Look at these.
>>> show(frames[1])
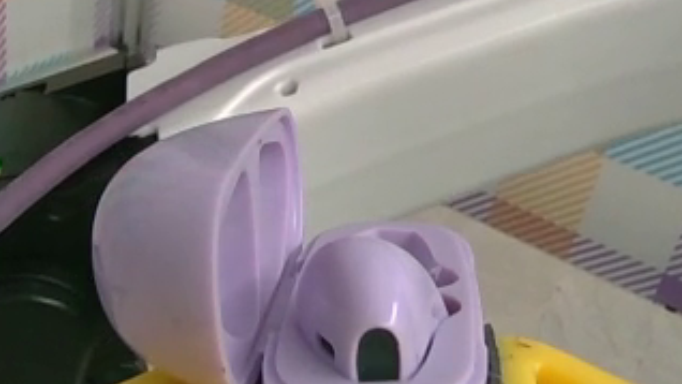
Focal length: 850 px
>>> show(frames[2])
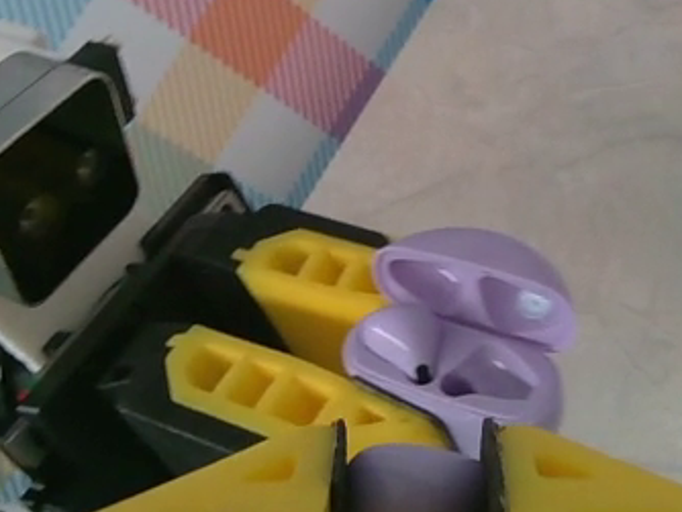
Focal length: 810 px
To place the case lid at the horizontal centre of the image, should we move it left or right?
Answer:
left
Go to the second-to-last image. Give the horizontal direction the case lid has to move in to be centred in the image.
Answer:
right
